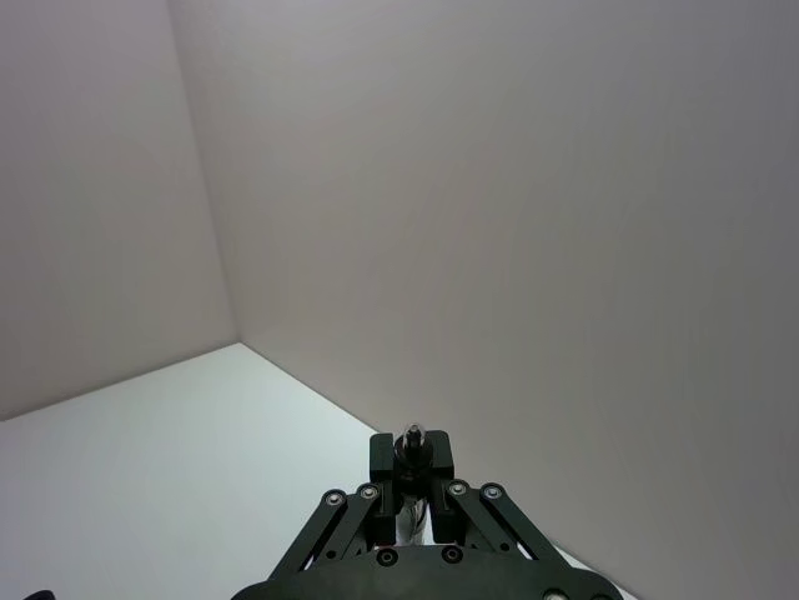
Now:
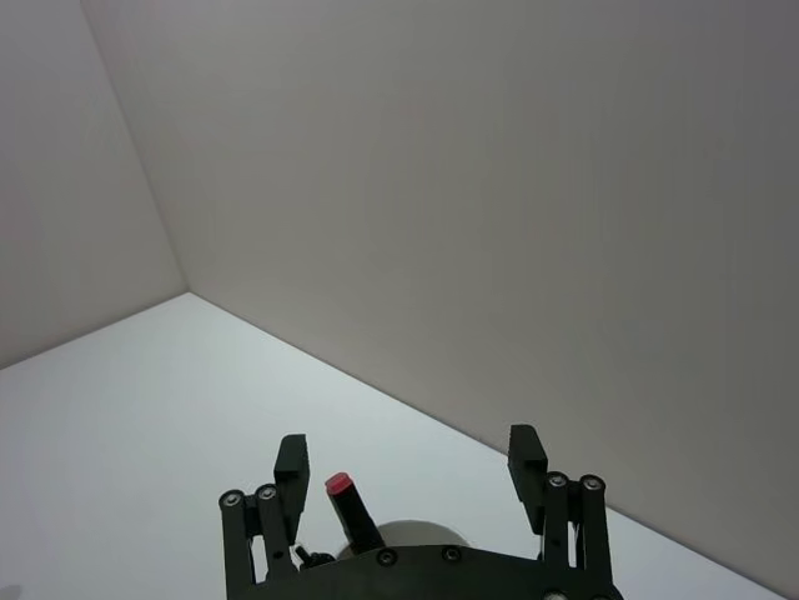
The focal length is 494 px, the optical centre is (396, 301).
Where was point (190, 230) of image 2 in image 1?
[250, 286]
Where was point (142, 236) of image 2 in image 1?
[206, 287]
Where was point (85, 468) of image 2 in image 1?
[144, 499]
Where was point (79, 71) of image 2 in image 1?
[174, 145]
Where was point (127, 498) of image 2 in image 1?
[182, 531]
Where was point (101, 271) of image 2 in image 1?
[167, 316]
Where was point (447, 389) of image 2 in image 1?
[480, 456]
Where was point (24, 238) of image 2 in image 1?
[107, 283]
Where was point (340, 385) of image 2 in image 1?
hidden
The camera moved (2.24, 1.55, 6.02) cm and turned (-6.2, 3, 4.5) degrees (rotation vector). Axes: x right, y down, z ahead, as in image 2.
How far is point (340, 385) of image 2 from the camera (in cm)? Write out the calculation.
Same point in image 1: hidden, so can't triangulate
Depth by eye ≈ 57.5 cm
